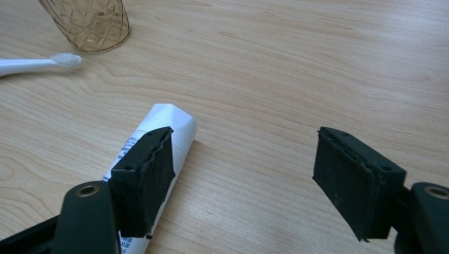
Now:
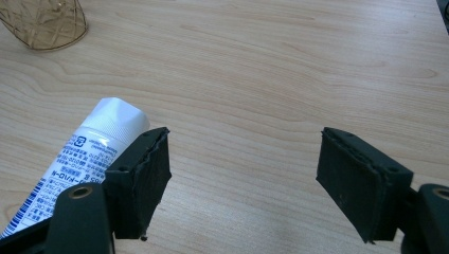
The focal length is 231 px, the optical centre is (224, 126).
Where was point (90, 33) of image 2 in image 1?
[132, 36]
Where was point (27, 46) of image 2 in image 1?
[76, 47]
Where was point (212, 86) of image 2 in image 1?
[252, 94]
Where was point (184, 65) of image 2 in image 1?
[224, 71]
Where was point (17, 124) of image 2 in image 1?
[70, 122]
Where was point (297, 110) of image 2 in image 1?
[337, 122]
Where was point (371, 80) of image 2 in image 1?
[413, 95]
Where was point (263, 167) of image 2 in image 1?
[305, 177]
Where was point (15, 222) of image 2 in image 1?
hidden
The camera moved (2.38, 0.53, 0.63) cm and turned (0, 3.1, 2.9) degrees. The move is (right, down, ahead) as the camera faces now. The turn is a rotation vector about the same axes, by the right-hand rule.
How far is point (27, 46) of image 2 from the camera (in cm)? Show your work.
Match in image 1: (76, 47)
Lens distortion: small
With the camera's turn undone = (76, 47) rotated by (0, -3.1, -2.9) degrees = (54, 52)
Shift in x = 54 - 27 = 27 px
Pixels from centre = 54 - 224 = -170 px
Depth = (focal length × move right - pixels from centre × move ahead) / shift = (231 × 2.38 - (-170) × 0.63) / 27 = (549.78 - (-107.1)) / 27 = 656.88 / 27 = 24.3 cm
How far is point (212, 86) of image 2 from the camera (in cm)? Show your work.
Match in image 1: (252, 94)
Lens distortion: small
With the camera's turn undone = (252, 94) rotated by (0, -3.1, -2.9) degrees = (238, 93)
Shift in x = 238 - 212 = 26 px
Pixels from centre = 238 - 224 = 14 px
Depth = (focal length × move right - pixels from centre × move ahead) / shift = (231 × 2.38 - 14 × 0.63) / 26 = (549.78 - 8.82) / 26 = 540.96 / 26 = 20.8 cm
